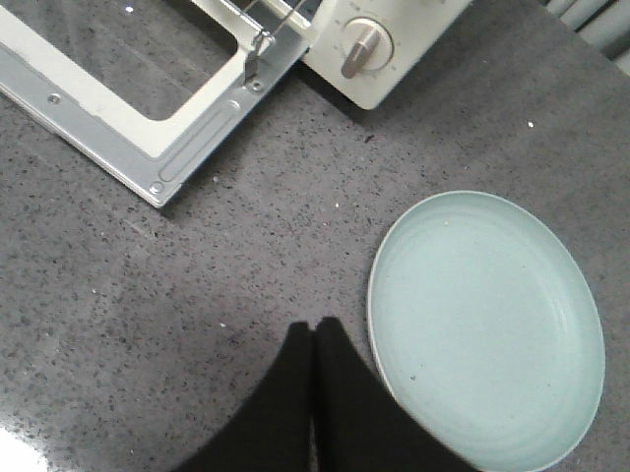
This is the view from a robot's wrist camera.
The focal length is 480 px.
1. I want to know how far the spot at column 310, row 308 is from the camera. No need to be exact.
33 cm
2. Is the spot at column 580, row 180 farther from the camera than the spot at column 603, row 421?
yes
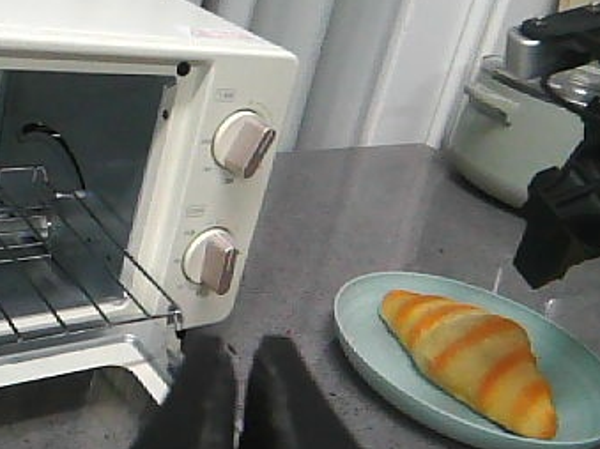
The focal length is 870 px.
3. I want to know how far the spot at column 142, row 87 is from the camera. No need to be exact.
49 cm
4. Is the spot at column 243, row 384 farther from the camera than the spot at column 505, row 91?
no
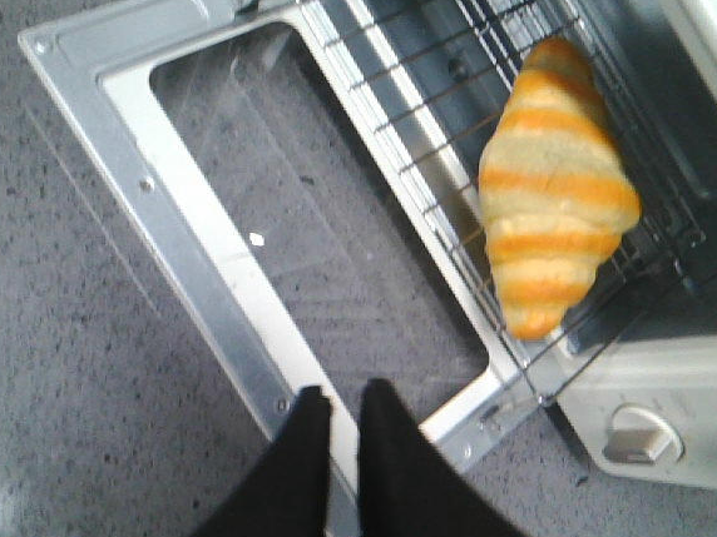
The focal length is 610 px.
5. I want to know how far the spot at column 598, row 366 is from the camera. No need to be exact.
33 cm
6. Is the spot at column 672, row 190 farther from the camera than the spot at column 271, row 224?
yes
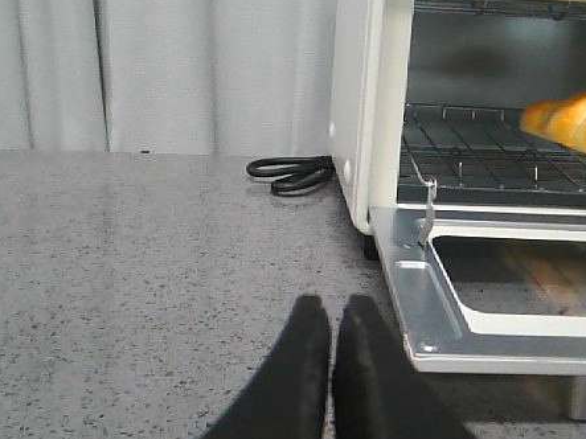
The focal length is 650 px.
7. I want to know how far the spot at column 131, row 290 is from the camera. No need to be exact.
40 cm
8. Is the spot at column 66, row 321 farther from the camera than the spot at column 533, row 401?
yes
